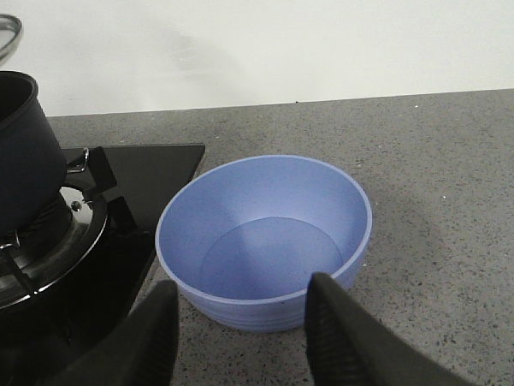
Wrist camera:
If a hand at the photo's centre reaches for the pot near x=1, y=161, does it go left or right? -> left
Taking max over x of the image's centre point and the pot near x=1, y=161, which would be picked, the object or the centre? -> the centre
